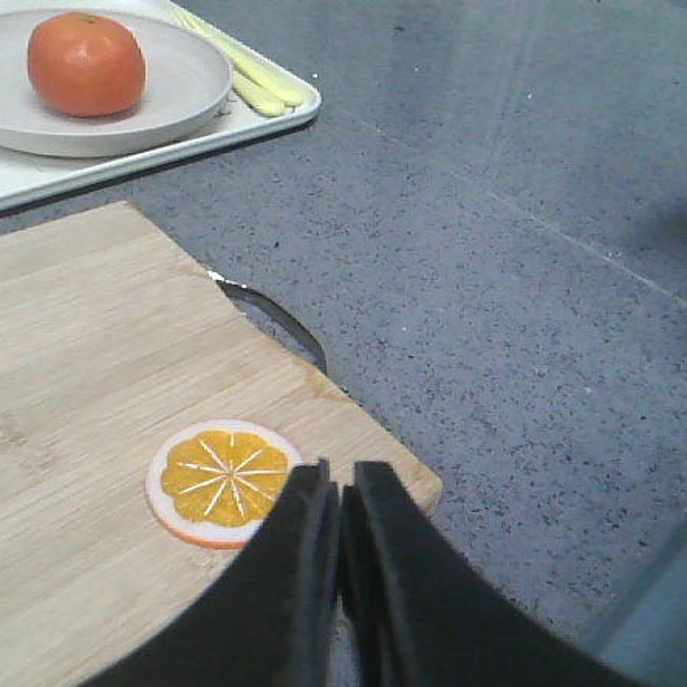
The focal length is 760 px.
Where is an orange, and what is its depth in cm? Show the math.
Location: (85, 65)
Edges: (28, 64), (144, 64)
Span in pixels = 144 - 28 = 116 px
Real span: about 6.9 cm
Depth = focal length * real span / span in pixels = 760 * 6.9 / 116 = 45.2 cm
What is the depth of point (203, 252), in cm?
41.6
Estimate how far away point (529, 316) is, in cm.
40.5
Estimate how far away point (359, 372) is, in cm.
35.8
